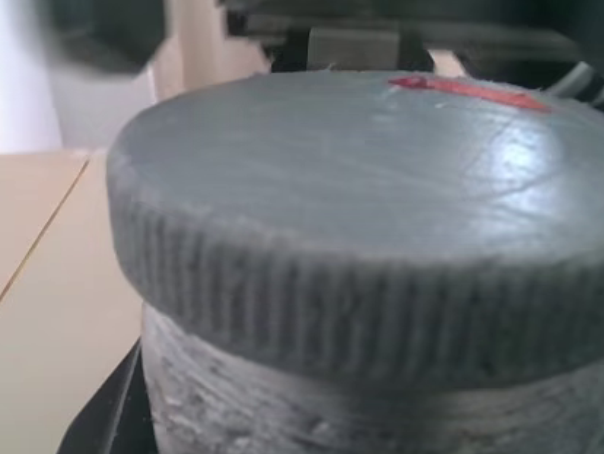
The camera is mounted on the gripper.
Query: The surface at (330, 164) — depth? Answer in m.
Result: around 0.063 meters
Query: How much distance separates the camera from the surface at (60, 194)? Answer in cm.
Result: around 58.0 centimeters
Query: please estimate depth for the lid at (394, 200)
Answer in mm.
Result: around 56 millimeters
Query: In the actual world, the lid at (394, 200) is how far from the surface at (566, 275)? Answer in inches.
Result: around 0.7 inches
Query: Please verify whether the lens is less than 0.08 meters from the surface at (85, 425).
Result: yes
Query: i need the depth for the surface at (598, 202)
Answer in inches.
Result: around 2.3 inches
